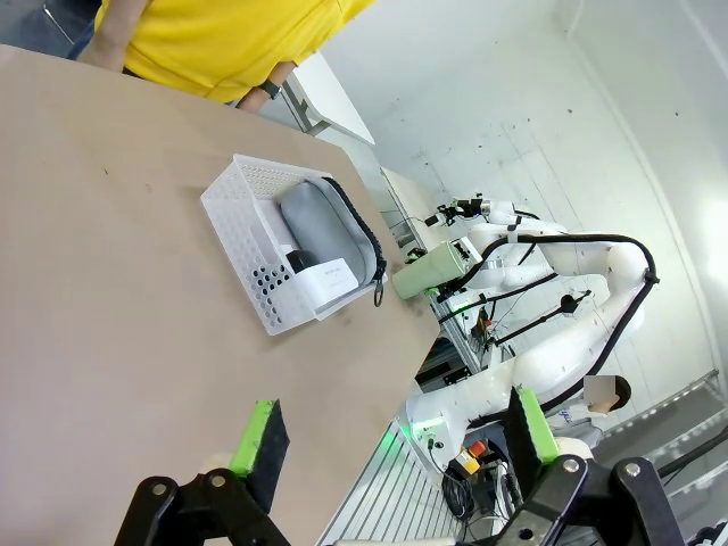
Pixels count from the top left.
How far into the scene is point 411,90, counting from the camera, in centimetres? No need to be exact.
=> 343 centimetres
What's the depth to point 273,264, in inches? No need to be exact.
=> 17 inches
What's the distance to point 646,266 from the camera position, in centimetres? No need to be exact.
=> 83 centimetres
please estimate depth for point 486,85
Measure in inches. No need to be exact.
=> 125 inches
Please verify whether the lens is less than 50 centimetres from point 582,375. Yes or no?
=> no
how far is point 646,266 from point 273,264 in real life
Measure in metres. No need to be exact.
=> 0.87 metres
